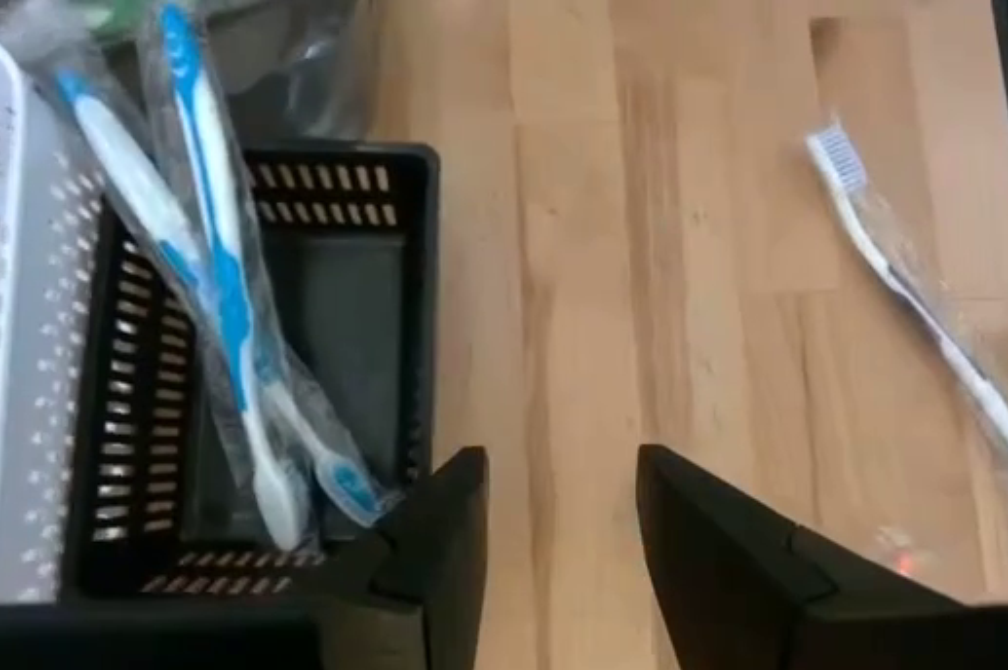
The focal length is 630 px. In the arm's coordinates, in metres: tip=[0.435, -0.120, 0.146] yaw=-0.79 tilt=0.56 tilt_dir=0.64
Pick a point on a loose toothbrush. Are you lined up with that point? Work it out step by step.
Loose toothbrush: pixel (934, 314)
Where the gripper would land: (496, 479)
Gap right in the image ≈ 0.188 m
Gap up in the image ≈ 0.069 m
Image right, in the arm's axes = (cos(yaw), sin(yaw)) = (cos(-0.79), sin(-0.79)) = (0.704, -0.710)
Image up, in the arm's axes = (-sin(yaw), cos(yaw)) = (0.710, 0.704)
Move = gap right * image right + gap up * image up = 0.188 * (0.704, -0.710) + 0.069 * (0.710, 0.704) = (0.181, -0.085) m
Target = tip + move = (0.435, -0.120) + (0.181, -0.085) = (0.616, -0.205) m
Distance to move = sqrt(0.181^2 + (-0.085)^2) = 0.200 m
Lined up (within 0.02 m)? 0.200 >= 0.02, so no
